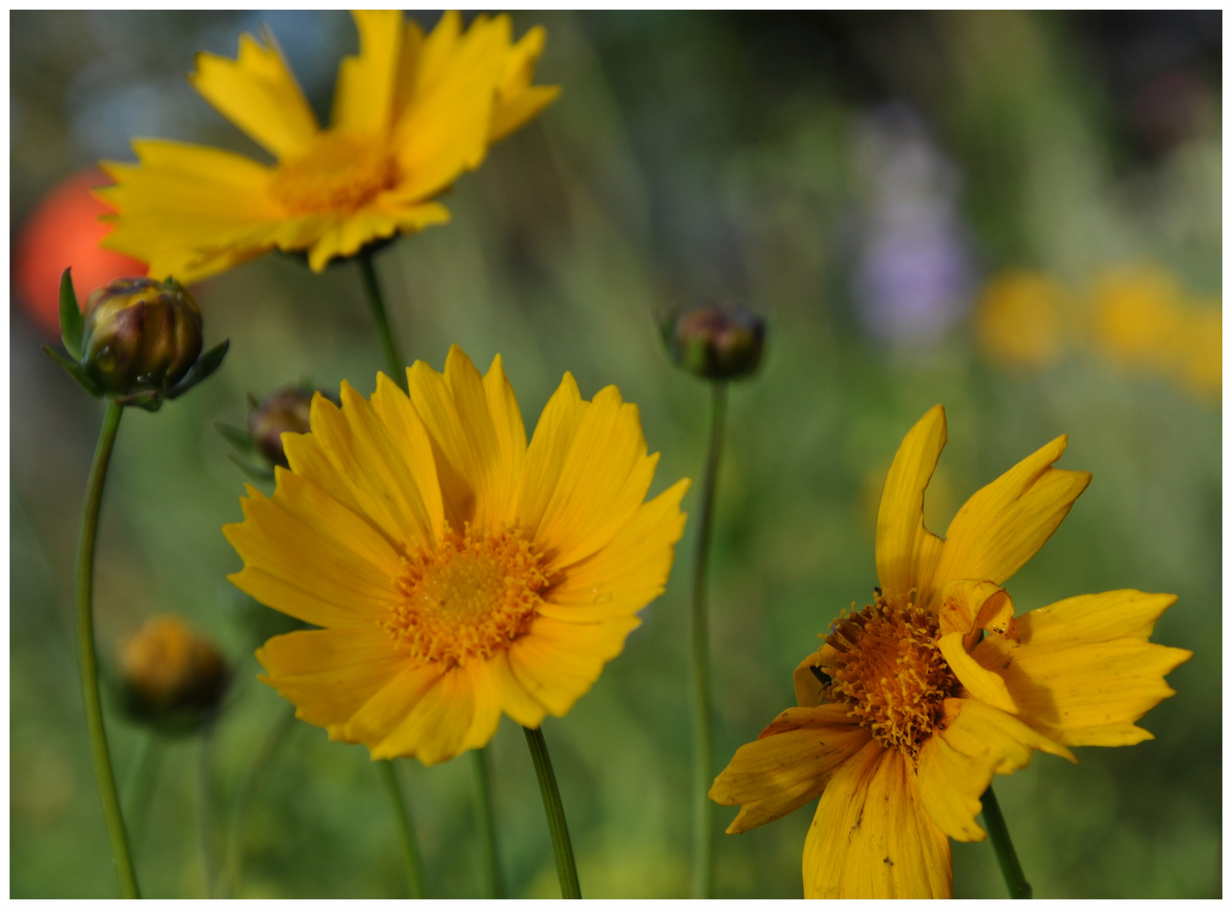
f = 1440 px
Operator: The yellow flower near 944,683, length end to end, in cm? Tell me briefly.
Robot: I'd put the yellow flower near 944,683 at 4.6 cm.
Operator: How wide does the flower disc floret near 469,597 measure, in cm? Tell me briefly.
Robot: I'd say 1.7 cm.
Operator: What distance separates the flower disc floret near 469,597 from the camera, in cm? Tell me briefly.
Robot: It's about 15.0 cm away.
